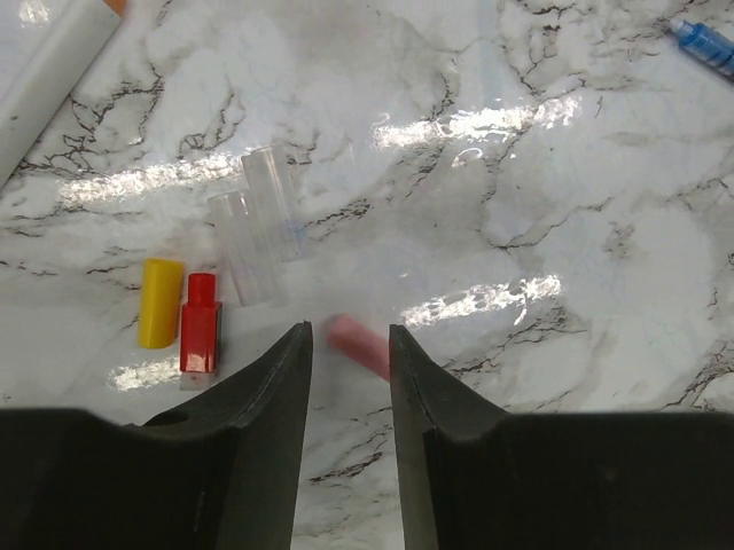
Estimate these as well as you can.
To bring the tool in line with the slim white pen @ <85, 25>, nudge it left.
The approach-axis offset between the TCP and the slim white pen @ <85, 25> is 74mm.
